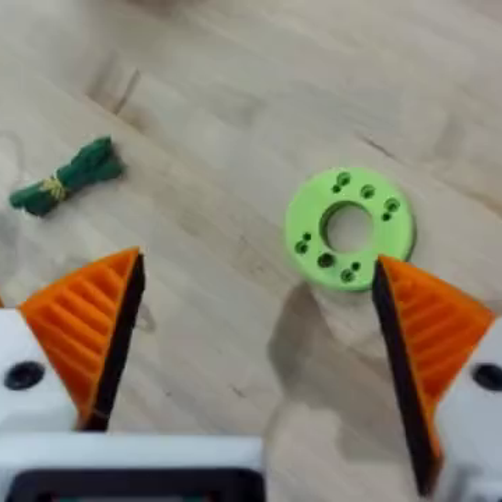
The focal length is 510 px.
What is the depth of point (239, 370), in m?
0.39
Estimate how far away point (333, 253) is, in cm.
35.4
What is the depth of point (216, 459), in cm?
11.2
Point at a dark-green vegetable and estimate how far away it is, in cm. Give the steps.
Location: (69, 176)
Endpoints: (12, 207), (116, 153)
Apparent size = √((116 - 12)² + (207 - 153)²) = 117 px
Actual size ≈ 10.0 cm
Distance = focal length × actual size / apparent size = 510 × 10.0 / 117 = 43.6 cm
